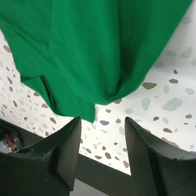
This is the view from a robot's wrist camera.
left or right from the fingertips to the green t-shirt seen at (88, 53) - Left
camera-to-green t-shirt seen at (88, 53) distance - 16.6 cm
